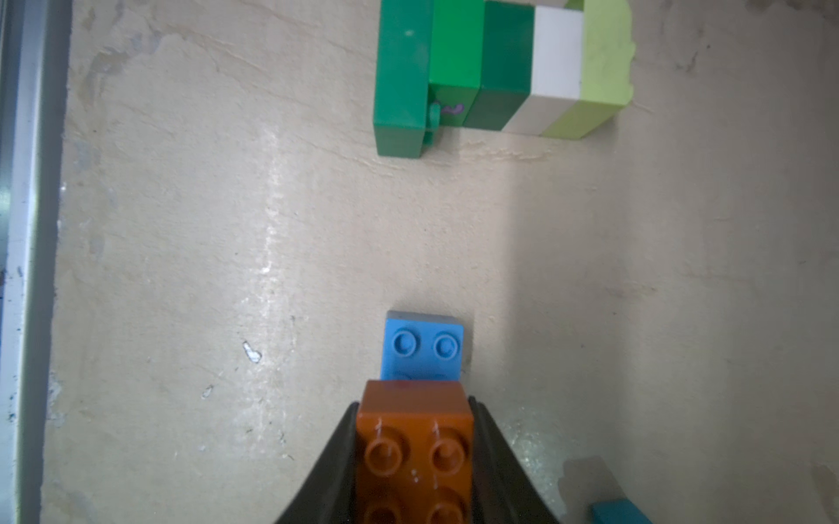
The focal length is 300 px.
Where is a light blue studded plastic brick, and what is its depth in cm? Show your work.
Pixel: (424, 339)
Edge pixels: (383, 345), (462, 352)
Span in the image = √((462 − 383)² + (352 − 345)²) = 79 px
Physical span ≈ 3.0 cm
Distance = focal length × physical span / span in the image = 300 × 3.0 / 79 = 11.4 cm
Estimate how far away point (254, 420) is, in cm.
12.9
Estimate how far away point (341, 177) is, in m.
0.134
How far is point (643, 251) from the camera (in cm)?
14.5
